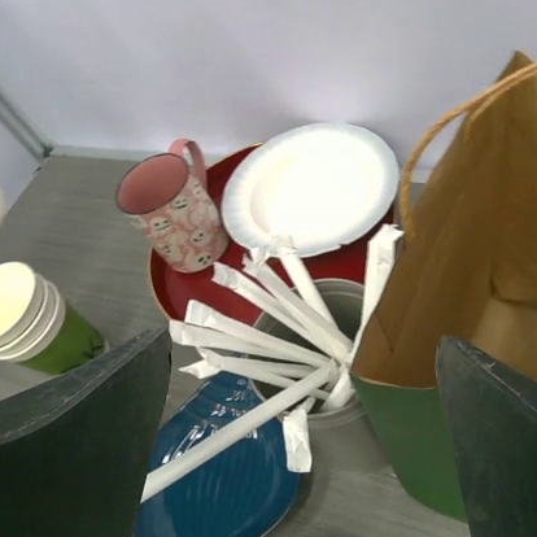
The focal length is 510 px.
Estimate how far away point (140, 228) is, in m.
0.544
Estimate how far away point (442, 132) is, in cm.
58.2
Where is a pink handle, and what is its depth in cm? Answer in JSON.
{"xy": [180, 144], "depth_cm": 57.9}
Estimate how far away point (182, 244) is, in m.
0.564
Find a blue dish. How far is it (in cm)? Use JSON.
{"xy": [197, 525], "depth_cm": 43.9}
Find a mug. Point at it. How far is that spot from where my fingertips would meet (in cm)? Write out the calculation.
Where the fingertips would meet: at (301, 347), depth ≈ 14.9 cm
Mug: at (166, 201), depth ≈ 54.4 cm
Ahead = object depth − fingertip depth = 54.4 − 14.9 = 39.5 cm
Right of the fingertips ≈ -15.2 cm
Down from the fingertips ≈ -10.9 cm
Distance = √(ahead² + right² + down²) = √(39.5² + (-15.2)² + (-10.9)²) = 43.7 cm
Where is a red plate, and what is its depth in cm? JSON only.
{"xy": [174, 289], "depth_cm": 60.9}
